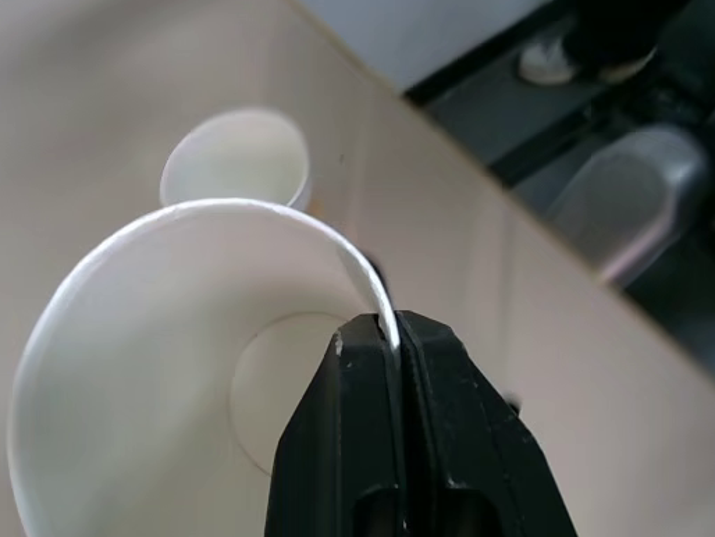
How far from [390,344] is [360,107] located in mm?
302

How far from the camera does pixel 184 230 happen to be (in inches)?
3.77

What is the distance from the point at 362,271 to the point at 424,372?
24 mm

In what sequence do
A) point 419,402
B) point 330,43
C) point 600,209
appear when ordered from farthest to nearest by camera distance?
point 600,209
point 330,43
point 419,402

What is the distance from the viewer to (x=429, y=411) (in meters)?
0.066

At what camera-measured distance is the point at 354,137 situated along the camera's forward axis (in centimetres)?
35.1

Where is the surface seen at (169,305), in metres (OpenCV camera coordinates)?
(-0.041, 0.008, 0.116)

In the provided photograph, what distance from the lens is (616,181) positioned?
1.566 ft

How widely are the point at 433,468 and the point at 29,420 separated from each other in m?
0.070

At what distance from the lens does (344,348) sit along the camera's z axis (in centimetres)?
7.4

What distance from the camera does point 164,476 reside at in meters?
0.119

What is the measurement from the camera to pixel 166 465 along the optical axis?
4.79 inches

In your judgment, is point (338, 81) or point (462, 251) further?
point (338, 81)

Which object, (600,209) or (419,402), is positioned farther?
(600,209)

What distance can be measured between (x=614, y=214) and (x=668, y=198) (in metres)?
0.042

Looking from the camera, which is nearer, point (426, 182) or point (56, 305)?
point (56, 305)

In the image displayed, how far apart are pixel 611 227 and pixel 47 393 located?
47.1cm

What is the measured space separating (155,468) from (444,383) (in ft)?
0.258

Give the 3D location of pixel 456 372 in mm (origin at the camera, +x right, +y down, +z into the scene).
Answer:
(13, 14, 72)

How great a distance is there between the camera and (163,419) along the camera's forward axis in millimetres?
128

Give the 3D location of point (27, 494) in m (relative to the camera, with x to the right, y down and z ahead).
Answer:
(-0.053, 0.036, 0.083)

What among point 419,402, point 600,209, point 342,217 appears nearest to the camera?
point 419,402

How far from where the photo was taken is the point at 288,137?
0.262 metres
